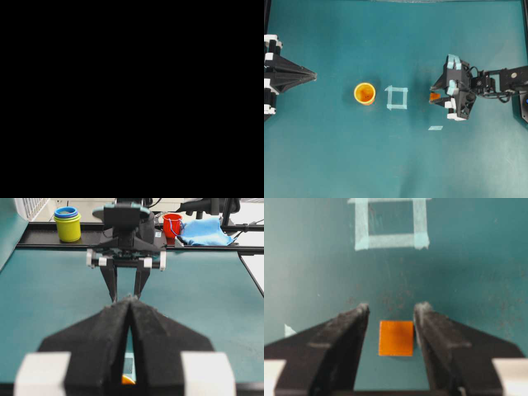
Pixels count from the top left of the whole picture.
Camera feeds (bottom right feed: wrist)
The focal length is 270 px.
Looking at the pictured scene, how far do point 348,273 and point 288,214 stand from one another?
7.9 cm

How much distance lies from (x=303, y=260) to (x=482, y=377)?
7.73 inches

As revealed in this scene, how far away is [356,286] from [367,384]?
0.08 metres

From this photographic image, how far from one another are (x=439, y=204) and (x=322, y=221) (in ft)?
0.34

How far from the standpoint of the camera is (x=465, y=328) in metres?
0.11

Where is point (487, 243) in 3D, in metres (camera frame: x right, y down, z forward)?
(0.079, -0.049, 0.228)

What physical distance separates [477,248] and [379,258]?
0.08 meters

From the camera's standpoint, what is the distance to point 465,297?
0.22 m

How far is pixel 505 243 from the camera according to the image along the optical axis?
0.23 m

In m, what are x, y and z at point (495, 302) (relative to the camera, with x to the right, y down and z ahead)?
(0.083, 0.001, 0.218)

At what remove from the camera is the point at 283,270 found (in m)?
0.23

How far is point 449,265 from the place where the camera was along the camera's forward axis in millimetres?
226

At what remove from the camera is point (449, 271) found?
0.23 m

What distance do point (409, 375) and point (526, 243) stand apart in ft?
0.48

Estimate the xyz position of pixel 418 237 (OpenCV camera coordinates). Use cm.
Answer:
(2.0, -5.5, 23.1)

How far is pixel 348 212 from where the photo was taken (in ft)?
0.78

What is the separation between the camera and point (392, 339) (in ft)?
0.63

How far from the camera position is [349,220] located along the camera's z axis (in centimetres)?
23.7
